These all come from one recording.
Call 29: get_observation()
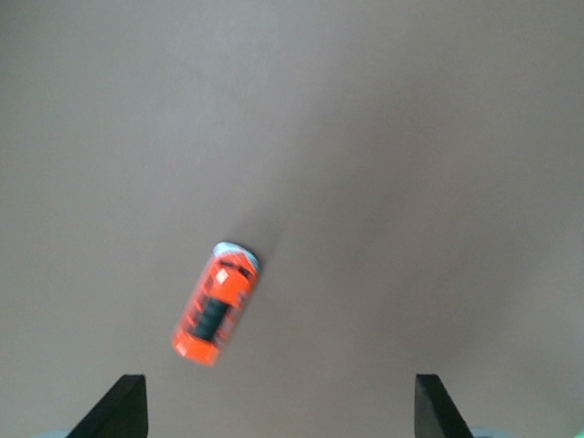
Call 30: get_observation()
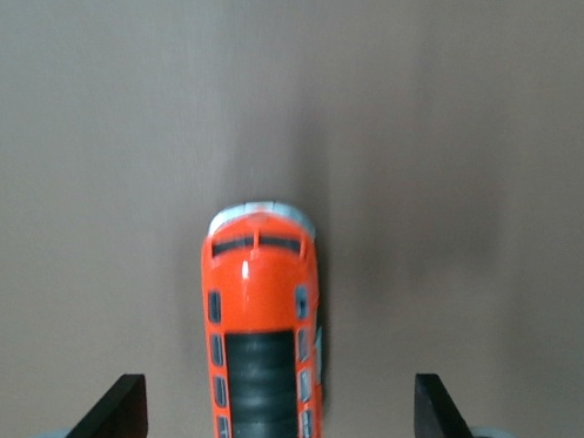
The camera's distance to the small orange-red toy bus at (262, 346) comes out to 7.7 inches.
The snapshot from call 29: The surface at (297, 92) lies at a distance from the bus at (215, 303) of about 9.2 inches.
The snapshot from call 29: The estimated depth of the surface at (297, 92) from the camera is 18.6 inches.
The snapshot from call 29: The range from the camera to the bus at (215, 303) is 18.7 inches.
